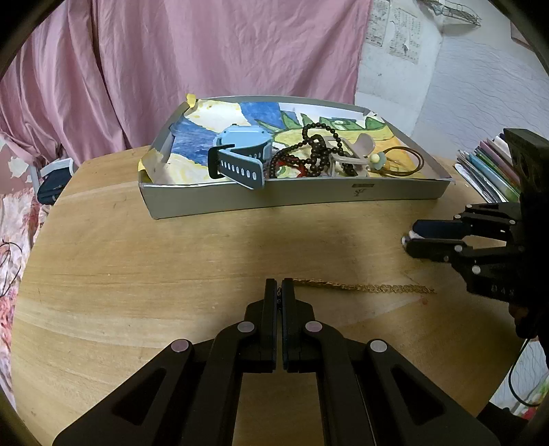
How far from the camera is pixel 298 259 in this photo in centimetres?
14.9

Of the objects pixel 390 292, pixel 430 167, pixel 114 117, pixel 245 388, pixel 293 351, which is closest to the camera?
pixel 293 351

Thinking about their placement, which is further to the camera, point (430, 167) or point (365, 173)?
point (430, 167)

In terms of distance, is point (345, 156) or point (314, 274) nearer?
point (314, 274)

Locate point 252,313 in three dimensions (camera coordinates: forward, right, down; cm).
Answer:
(9.3, -1.1, 3.8)

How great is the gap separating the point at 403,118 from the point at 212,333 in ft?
3.988

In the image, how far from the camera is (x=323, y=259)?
15.0 centimetres

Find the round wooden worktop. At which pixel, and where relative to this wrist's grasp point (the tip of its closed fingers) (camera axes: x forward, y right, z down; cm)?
(137,261), offset (0.2, -10.3, -1.2)

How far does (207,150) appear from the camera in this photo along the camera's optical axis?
22.7 cm

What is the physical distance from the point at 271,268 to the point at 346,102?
0.821 meters

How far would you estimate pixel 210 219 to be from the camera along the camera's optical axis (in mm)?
165

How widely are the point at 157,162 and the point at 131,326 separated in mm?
144

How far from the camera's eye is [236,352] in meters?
0.063

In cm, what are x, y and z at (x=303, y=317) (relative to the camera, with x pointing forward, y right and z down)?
(8.8, 1.2, 3.8)

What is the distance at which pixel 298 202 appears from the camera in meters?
0.181

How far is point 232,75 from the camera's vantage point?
58.0cm

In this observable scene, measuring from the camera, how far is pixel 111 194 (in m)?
0.176

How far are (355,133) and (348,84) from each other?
536 mm

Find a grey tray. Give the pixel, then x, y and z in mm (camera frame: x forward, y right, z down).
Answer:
(295, 197), at (173, 17, -28)

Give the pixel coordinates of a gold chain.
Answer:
[364,286]
